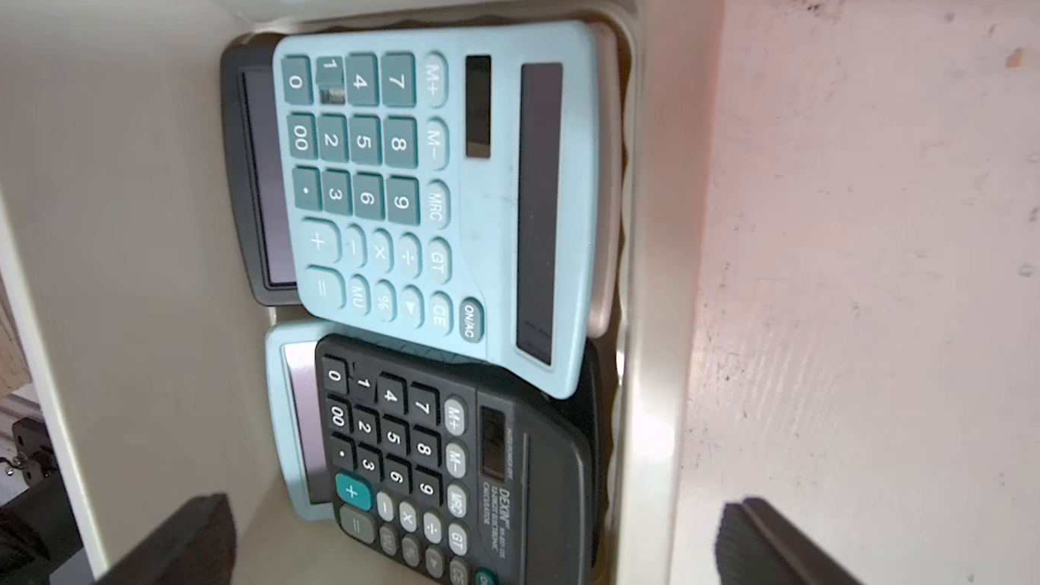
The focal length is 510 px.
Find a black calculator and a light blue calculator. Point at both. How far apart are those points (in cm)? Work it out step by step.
Black calculator: at (461, 465), depth ≈ 23.1 cm
Light blue calculator: at (437, 126), depth ≈ 18.7 cm
Gap across the image ≈ 13.5 cm
Depth gap = 23.1 - 18.7 = 4.4 cm
Distance = √(gap across the image² + depth gap²) = √(13.5² + 4.4²) = 14.2 cm
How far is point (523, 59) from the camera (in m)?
0.168
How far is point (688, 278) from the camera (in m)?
0.110
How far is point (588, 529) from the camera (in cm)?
20.1
